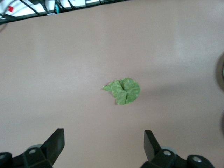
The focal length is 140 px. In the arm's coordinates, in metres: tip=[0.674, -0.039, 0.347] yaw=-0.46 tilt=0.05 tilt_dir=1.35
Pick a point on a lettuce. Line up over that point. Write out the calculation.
Lettuce: pixel (123, 90)
Going straight down, the gripper lands at: (111, 98)
Gap right in the picture ≈ 0.045 m
Gap up in the picture ≈ 0.031 m
Picture right, in the arm's axes = (cos(yaw), sin(yaw)) = (cos(-0.46), sin(-0.46)) = (0.896, -0.444)
Picture up, in the arm's axes = (-sin(yaw), cos(yaw)) = (0.444, 0.896)
Move = gap right · picture right + gap up · picture up = 0.045 · (0.896, -0.444) + 0.031 · (0.444, 0.896) = (0.054, 0.008) m
Goal = tip + move = (0.674, -0.039) + (0.054, 0.008) = (0.728, -0.031) m
Length of the move = √(0.054² + 0.008²) = 0.055 m
Lined up before moving (within 0.02 m)? 0.055 ≥ 0.02, so no
